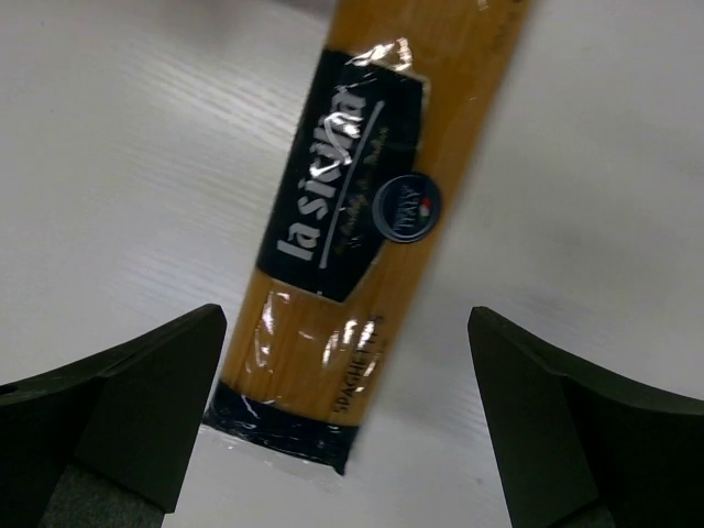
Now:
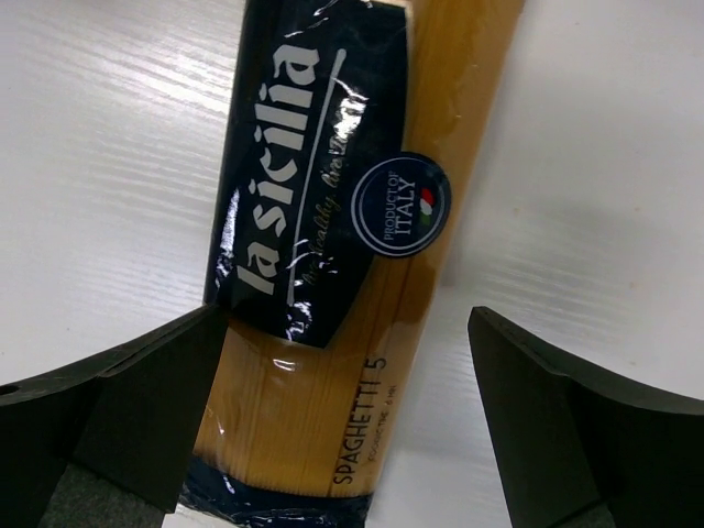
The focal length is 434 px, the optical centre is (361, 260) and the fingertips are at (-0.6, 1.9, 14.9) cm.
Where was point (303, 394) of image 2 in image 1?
[321, 335]
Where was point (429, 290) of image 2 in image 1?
[420, 268]
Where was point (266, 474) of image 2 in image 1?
[282, 398]
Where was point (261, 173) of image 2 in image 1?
[309, 174]
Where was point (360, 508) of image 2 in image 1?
[347, 439]
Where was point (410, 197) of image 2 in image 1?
[415, 202]
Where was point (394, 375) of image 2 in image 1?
[388, 331]
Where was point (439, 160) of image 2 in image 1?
[436, 180]
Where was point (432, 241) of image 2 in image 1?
[426, 235]
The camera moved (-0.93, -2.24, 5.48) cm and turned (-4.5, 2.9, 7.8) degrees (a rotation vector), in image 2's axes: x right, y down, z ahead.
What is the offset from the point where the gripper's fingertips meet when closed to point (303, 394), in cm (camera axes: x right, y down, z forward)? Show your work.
In image 1: (321, 335)
Lens distortion: small
With the camera's turn undone = (321, 335) rotated by (4.5, -2.9, -7.8) degrees = (308, 307)
Parallax in y = 307 - 394 = -87 px
Pixels from centre = 307 - 260 = 47 px
Depth = (focal length * move down - pixels from centre * move ahead) / parallax = (434 * (-2.24) - 47 * 5.48) / (-87) = (-972.16 - 257.56) / (-87) = -1229.72 / (-87) = 14.1 cm
Right of the camera = (x - centre x) * depth / focal length = (303 - 361) * 14.1 / 434 = -1.9 cm
Down from the camera = (y - centre y) * depth / focal length = (394 - 260) * 14.1 / 434 = 4.4 cm
Offset = (right, down, depth) - fingertips = (-1.9, 4.4, 14.1) - (-0.6, 1.9, 14.9) = (-1.3, 2.5, -0.8) cm
Between the fingers? yes
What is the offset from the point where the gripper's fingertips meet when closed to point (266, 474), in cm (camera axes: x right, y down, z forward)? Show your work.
In image 1: (282, 398)
Lens distortion: small
With the camera's turn undone = (282, 398) rotated by (4.5, -2.9, -7.8) degrees = (278, 373)
Parallax in y = 373 - 474 = -101 px
Pixels from centre = 373 - 260 = 113 px
Depth = (focal length * move down - pixels from centre * move ahead) / parallax = (434 * (-2.24) - 113 * 5.48) / (-101) = (-972.16 - 619.24) / (-101) = -1591.4 / (-101) = 15.8 cm
Right of the camera = (x - centre x) * depth / focal length = (266 - 361) * 15.8 / 434 = -3.5 cm
Down from the camera = (y - centre y) * depth / focal length = (474 - 260) * 15.8 / 434 = 7.8 cm
Offset = (right, down, depth) - fingertips = (-3.5, 7.8, 15.8) - (-0.6, 1.9, 14.9) = (-2.9, 5.9, 0.9) cm
Between the fingers? no
